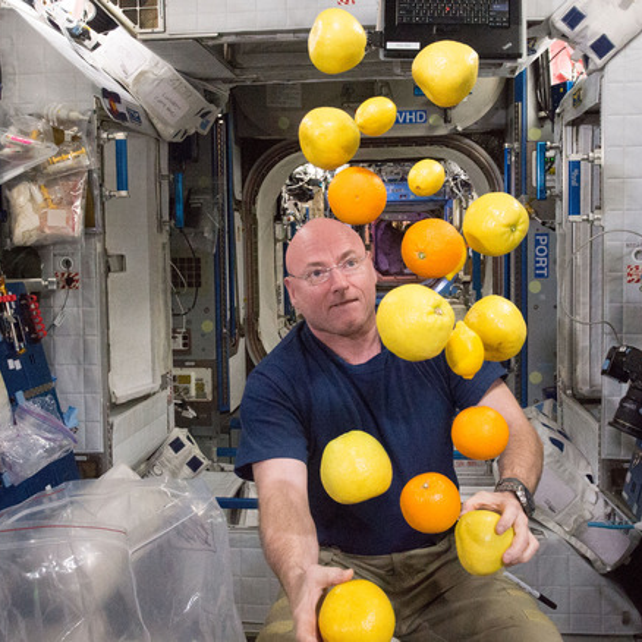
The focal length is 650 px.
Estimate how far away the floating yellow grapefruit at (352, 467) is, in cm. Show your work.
Endpoints: (354, 430), (354, 504)
Real size ~ 16.2 cm
Size in pixels = 504 - 430 = 74 px
Depth = focal length * real size / size in pixels = 650 * 16.2 / 74 = 142.3 cm
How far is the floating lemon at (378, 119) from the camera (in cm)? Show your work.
Endpoints: (353, 116), (396, 116)
Real size ~ 10.1 cm
Size in pixels = 396 - 353 = 43 px
Depth = focal length * real size / size in pixels = 650 * 10.1 / 43 = 152.7 cm
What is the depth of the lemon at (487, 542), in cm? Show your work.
Endpoints: (483, 509), (483, 576)
Real size ~ 13.9 cm
Size in pixels = 576 - 509 = 67 px
Depth = focal length * real size / size in pixels = 650 * 13.9 / 67 = 134.9 cm
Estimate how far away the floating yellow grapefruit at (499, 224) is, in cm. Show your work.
Endpoints: (462, 223), (529, 223)
Real size ~ 15.3 cm
Size in pixels = 529 - 462 = 67 px
Depth = focal length * real size / size in pixels = 650 * 15.3 / 67 = 148.4 cm
